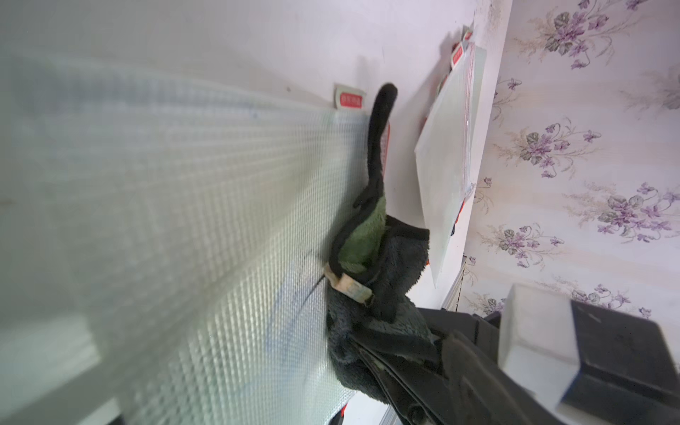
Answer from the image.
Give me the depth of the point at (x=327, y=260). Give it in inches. 6.1 inches
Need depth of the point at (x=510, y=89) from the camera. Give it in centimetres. 57.0 centimetres
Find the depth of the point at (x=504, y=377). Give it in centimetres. 6.9 centimetres
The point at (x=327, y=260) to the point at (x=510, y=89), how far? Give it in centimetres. 66.7 centimetres
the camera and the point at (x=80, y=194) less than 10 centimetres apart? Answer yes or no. yes
